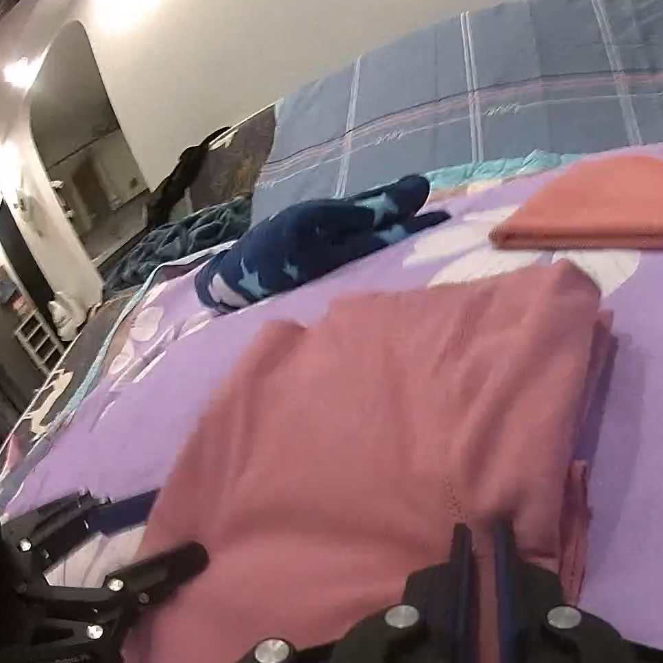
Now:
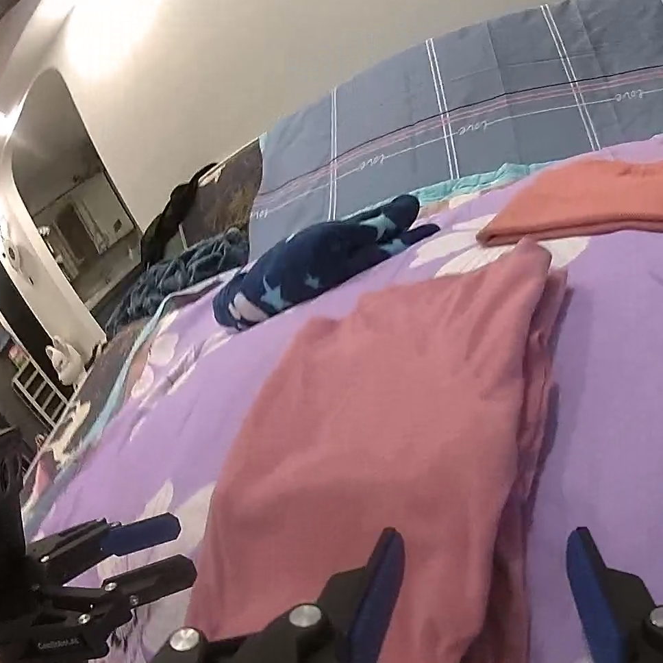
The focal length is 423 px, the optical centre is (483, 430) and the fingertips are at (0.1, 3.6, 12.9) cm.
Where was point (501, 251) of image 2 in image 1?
[517, 260]
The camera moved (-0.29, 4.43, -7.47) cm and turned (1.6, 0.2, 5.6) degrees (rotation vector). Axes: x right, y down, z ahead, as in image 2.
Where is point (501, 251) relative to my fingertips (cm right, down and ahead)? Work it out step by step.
Match in image 1: (517, 260)
Lens distortion: too large to triangulate
Depth by eye: about 32.2 cm
Right of the camera: about 1.4 cm
Down from the camera: about -14.6 cm
Offset = (right, down, depth) - fingertips = (1.4, -14.6, 32.2) - (0.1, 3.6, 12.9) = (1.3, -18.2, 19.3) cm
Is that point where the fingertips would close? no
